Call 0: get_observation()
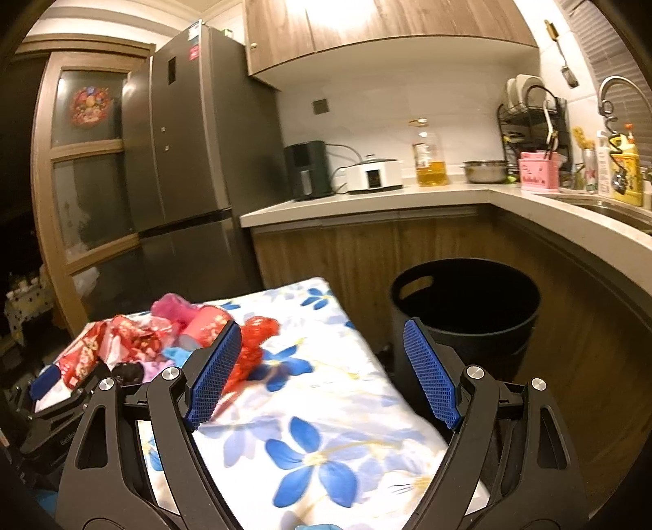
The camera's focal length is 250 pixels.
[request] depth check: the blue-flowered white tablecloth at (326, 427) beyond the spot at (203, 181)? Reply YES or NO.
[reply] NO
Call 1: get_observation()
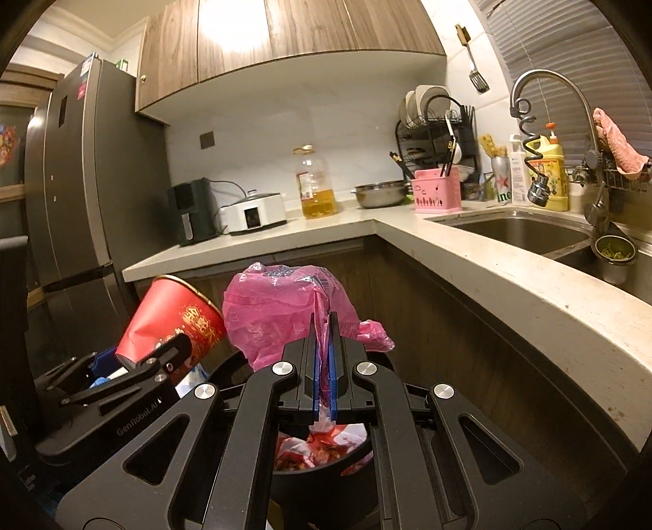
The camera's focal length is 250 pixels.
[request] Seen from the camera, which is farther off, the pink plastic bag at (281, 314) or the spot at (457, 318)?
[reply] spot at (457, 318)
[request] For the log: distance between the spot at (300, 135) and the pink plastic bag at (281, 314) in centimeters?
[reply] 125.7
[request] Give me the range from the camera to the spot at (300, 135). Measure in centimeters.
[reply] 118.7
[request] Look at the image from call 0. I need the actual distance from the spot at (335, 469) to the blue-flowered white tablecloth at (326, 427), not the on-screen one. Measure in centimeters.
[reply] 5.1
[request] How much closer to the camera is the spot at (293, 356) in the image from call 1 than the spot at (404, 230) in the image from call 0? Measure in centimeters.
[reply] 74.2
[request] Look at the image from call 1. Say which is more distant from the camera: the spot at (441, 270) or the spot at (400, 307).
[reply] spot at (400, 307)
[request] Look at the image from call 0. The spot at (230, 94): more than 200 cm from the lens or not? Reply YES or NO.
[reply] NO
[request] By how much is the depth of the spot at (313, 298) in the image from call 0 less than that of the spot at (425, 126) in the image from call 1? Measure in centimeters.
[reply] 37.3
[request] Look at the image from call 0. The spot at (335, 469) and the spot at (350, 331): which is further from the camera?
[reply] spot at (350, 331)
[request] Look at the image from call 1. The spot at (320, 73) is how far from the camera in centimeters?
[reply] 97.3
